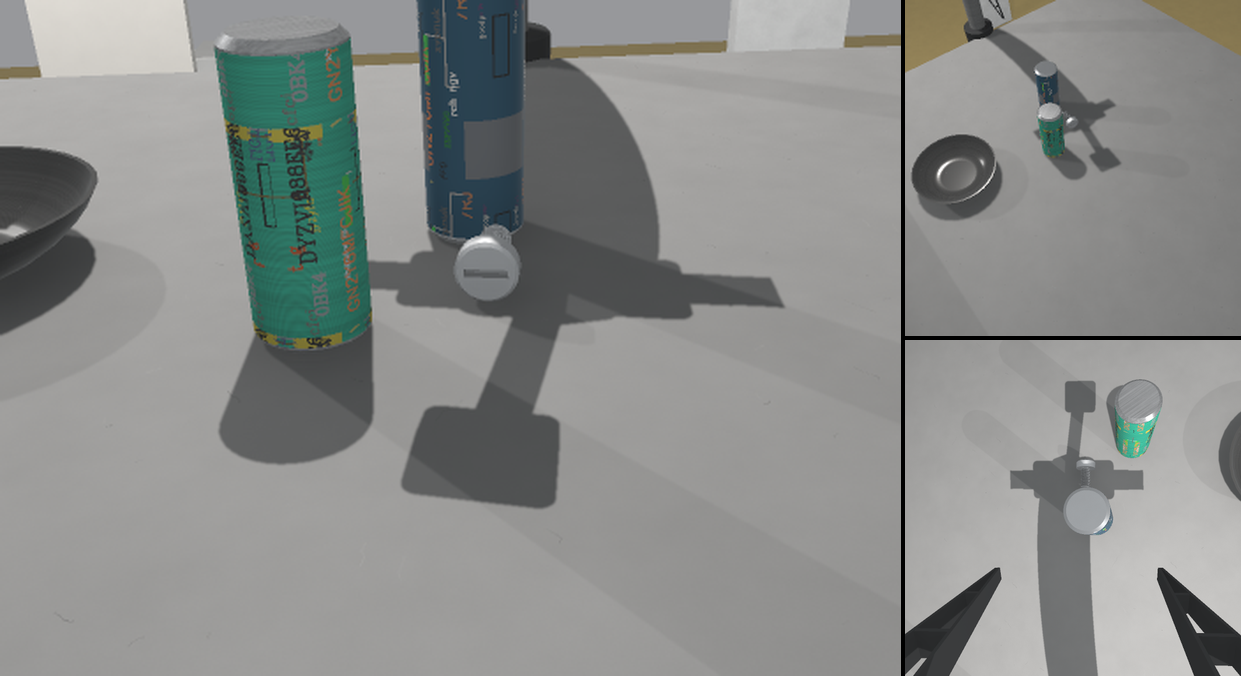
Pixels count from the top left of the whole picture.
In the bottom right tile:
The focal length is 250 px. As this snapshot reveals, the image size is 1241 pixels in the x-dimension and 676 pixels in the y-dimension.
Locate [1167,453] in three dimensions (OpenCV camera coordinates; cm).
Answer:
(15.2, -8.7, 39.6)

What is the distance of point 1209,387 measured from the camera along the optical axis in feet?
1.30

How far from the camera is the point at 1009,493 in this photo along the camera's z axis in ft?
1.44

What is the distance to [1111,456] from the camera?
412 mm

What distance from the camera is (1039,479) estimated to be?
16.95 inches

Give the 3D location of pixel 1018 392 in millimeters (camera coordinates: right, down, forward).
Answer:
(-100, -210, 457)

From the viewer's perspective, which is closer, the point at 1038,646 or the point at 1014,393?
the point at 1038,646

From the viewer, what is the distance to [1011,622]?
1.350 ft

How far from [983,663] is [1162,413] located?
0.50 meters

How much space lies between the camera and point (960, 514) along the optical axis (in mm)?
450

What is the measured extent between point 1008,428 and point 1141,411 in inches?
10.39

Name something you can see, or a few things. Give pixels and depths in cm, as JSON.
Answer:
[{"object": "can", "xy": [1088, 512], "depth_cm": 27.3}, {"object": "bolt", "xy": [1085, 471], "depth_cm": 39.5}]

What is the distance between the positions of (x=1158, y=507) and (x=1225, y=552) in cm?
11.7

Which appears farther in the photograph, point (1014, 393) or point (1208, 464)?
point (1014, 393)

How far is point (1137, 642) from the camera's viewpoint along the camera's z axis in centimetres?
37.3

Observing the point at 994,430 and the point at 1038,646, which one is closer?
the point at 1038,646

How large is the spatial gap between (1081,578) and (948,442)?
1.135ft

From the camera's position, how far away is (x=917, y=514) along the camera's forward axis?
46.5 cm
